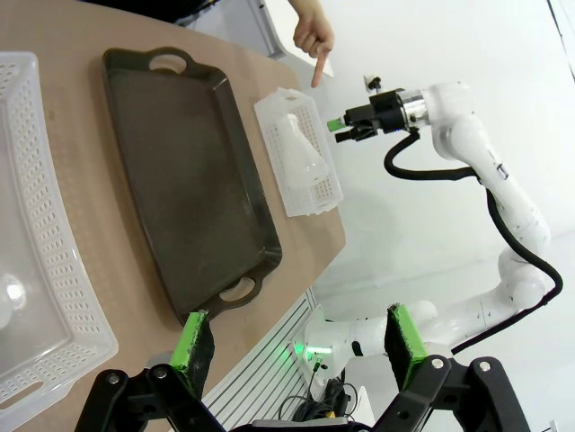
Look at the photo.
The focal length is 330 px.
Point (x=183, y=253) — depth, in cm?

43.9 cm

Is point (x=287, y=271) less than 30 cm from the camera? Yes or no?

no

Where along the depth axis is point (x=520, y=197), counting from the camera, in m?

0.557 m

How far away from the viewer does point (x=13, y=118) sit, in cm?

23.0 cm

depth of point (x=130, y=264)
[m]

0.359 m

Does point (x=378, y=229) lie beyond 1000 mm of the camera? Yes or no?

yes

